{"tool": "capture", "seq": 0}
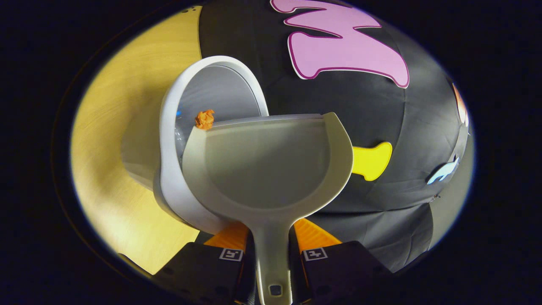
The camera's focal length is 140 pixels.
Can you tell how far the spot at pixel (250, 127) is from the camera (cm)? 18.9 cm
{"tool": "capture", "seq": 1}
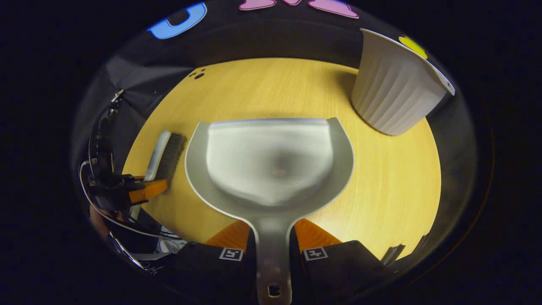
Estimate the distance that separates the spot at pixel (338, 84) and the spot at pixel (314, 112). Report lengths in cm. 15.7 cm
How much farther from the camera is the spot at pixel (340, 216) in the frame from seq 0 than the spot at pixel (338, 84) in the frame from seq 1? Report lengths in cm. 53.8 cm
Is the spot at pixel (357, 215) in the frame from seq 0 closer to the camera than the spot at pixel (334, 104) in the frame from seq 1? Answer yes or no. No
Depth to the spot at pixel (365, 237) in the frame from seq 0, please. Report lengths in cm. 79.7 cm
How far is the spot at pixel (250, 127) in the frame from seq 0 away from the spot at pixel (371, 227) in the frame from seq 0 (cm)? 139.9 cm
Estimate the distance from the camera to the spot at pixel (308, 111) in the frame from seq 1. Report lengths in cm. 27.4 cm
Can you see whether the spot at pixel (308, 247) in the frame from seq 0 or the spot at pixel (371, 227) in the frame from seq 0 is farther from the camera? The spot at pixel (371, 227) in the frame from seq 0
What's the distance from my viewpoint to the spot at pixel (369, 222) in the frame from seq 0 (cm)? 84.1 cm
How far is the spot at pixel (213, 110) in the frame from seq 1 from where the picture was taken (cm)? 32.0 cm
